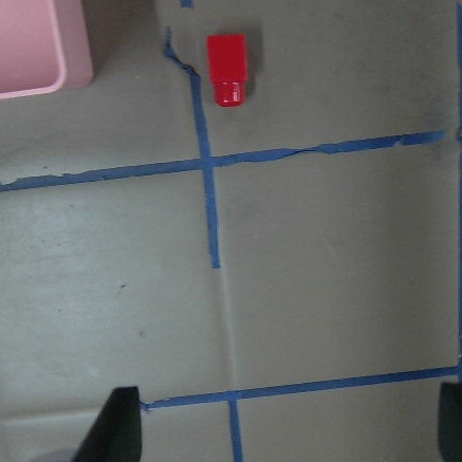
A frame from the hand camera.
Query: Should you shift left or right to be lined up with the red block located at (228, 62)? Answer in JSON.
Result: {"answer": "left"}
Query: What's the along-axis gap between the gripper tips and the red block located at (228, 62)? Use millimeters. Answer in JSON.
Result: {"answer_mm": 267}
